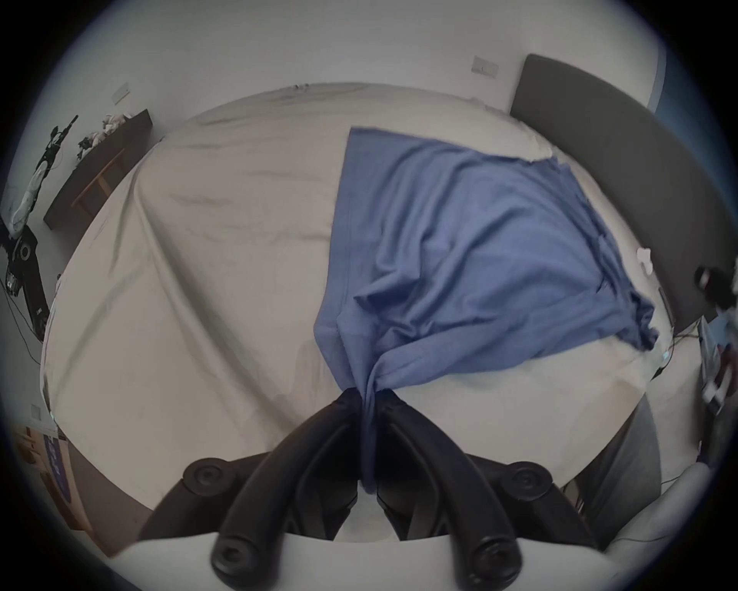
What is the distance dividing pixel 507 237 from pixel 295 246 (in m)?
0.25

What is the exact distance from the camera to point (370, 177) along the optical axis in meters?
0.29

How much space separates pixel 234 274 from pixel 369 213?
0.17 m

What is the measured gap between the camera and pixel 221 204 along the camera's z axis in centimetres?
25.6

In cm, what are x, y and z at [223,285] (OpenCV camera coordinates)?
(-15.0, -1.1, 19.3)

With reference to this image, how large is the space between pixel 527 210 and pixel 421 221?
0.644 feet

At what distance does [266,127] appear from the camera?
16.34 inches

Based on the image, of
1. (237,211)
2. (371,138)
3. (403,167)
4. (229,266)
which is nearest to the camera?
(229,266)

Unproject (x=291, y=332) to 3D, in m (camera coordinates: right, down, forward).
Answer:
(-0.069, 0.032, 0.185)

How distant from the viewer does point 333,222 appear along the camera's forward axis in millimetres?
238

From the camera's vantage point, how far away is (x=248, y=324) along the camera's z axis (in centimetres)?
18.2

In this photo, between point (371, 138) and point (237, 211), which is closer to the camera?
point (237, 211)

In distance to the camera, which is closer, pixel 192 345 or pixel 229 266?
pixel 192 345

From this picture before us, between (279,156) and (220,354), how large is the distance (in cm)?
34.6

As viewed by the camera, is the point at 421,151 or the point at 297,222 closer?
the point at 297,222

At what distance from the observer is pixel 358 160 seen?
31.3 centimetres

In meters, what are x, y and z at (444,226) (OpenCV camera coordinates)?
(0.087, -0.081, 0.238)

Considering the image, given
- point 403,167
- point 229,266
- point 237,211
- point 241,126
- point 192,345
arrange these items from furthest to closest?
point 241,126
point 403,167
point 237,211
point 229,266
point 192,345

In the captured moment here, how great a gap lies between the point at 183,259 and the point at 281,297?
159 millimetres

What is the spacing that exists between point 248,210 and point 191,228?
95 mm

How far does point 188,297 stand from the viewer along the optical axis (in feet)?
0.60

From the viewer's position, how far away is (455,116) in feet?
1.77

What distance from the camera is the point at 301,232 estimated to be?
0.23 meters
